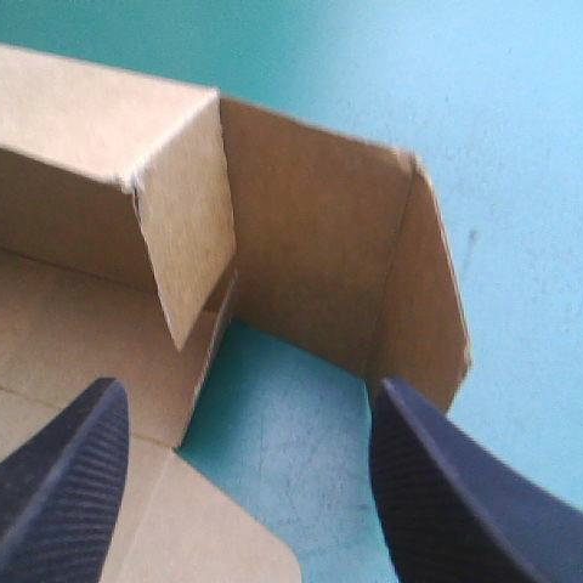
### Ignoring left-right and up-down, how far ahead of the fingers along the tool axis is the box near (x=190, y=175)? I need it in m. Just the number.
0.197

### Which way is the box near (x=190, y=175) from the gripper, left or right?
left

